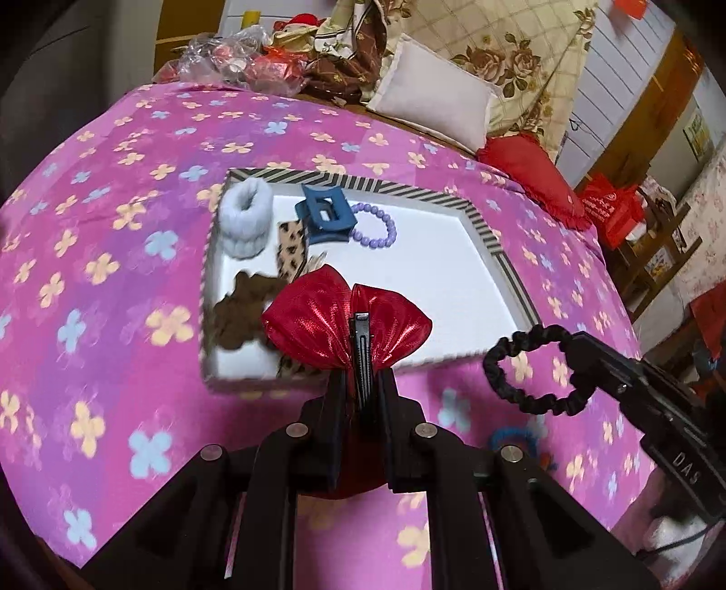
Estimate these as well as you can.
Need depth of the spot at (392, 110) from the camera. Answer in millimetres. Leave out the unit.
692
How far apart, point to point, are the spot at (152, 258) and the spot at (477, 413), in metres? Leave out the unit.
0.336
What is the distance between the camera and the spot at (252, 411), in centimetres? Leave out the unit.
17.4
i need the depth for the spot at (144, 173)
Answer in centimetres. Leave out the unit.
25.8
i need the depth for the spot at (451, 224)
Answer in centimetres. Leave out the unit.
37.8
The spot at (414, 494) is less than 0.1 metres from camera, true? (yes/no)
No.
